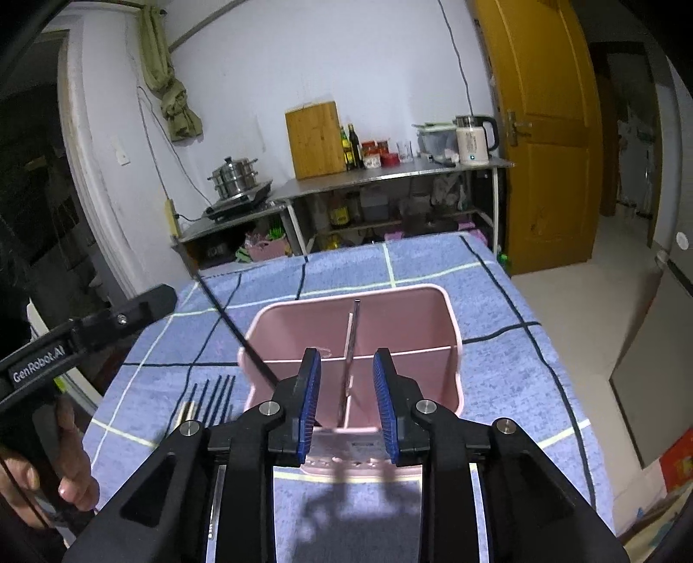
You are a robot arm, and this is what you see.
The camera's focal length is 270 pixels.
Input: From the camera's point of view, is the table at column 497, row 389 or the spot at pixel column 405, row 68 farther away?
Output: spot at pixel column 405, row 68
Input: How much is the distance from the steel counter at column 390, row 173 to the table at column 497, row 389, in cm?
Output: 110.9
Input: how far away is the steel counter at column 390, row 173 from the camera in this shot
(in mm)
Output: 1131
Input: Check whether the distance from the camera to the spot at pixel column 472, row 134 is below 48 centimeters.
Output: no
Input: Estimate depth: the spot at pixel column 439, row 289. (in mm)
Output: 184
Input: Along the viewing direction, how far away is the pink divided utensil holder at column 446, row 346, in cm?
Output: 17.0
